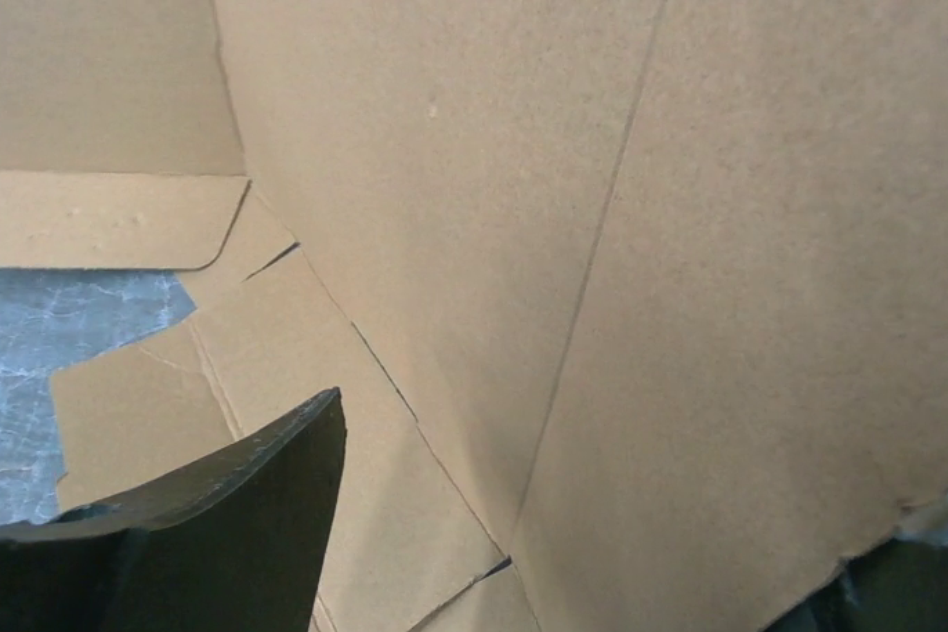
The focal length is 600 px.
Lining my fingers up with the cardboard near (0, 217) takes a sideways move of twenty-four centimetres left.
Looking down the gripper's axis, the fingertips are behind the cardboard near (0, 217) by fifteen centimetres.
